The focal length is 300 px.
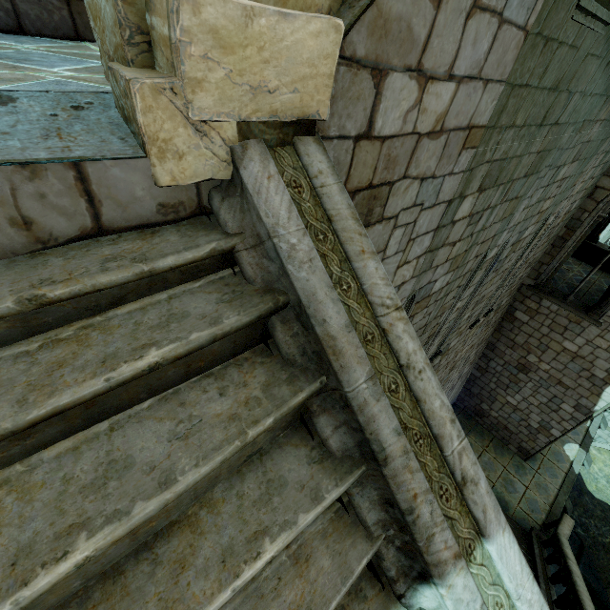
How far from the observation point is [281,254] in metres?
1.32

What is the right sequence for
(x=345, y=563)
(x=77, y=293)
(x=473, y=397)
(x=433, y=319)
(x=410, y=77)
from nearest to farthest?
1. (x=77, y=293)
2. (x=345, y=563)
3. (x=410, y=77)
4. (x=433, y=319)
5. (x=473, y=397)

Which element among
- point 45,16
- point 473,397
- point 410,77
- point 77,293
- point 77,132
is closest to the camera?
point 77,293

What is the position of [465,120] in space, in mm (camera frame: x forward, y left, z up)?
(2473, -1302, 1495)

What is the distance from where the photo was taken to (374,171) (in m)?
2.11

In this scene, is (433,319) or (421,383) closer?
(421,383)

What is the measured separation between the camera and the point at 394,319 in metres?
1.53

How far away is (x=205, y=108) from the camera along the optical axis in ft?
3.90

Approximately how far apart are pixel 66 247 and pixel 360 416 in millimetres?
1360

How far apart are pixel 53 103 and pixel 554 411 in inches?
640

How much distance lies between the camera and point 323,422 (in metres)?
1.39

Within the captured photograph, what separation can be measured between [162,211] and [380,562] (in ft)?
6.11

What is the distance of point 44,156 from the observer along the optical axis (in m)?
1.04

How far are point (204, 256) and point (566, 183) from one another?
26.2 feet

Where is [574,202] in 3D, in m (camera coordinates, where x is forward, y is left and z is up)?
(8.31, -7.34, 2.79)

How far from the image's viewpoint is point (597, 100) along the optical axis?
4.38 m

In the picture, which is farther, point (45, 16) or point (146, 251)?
point (45, 16)

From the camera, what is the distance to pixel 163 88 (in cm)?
108

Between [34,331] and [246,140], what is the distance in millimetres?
1127

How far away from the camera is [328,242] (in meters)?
1.50

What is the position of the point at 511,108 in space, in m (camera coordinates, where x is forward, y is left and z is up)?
(2.84, -1.92, 1.84)

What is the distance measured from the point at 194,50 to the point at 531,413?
16354mm

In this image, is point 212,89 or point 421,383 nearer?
point 212,89
